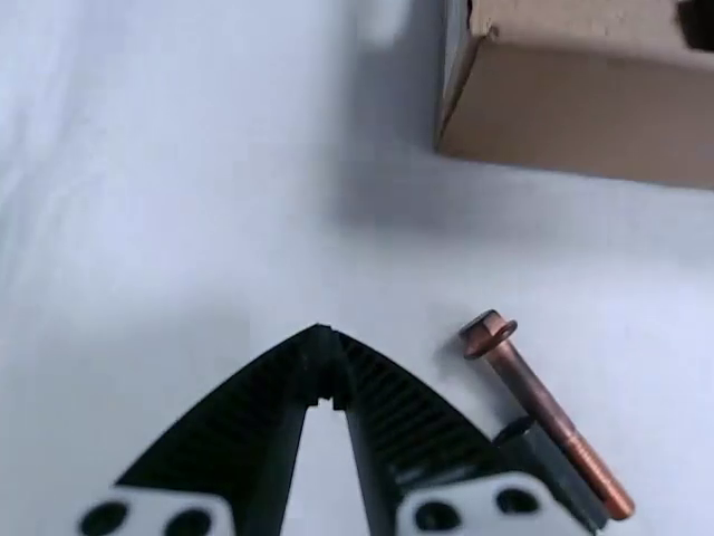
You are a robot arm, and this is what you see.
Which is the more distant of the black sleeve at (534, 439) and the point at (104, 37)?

The point at (104, 37) is farther.

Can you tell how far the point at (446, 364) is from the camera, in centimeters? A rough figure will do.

About 18cm.

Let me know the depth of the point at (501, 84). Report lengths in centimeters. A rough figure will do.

15cm from the camera.

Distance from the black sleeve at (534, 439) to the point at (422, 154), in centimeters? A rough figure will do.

The distance is about 11cm.

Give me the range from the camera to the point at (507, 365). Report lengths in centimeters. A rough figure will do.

Somewhere near 17cm.

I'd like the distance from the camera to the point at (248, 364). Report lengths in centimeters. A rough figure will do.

12cm from the camera.

